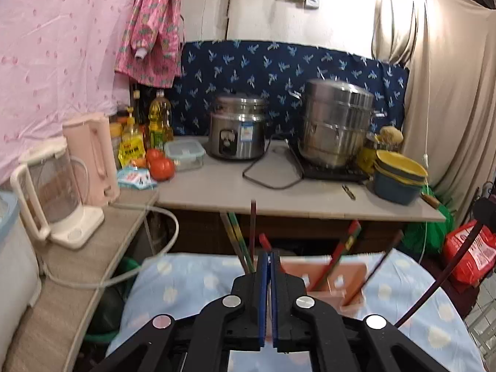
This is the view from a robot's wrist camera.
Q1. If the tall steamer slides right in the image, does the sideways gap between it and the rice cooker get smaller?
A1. no

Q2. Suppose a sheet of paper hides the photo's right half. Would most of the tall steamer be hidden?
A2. yes

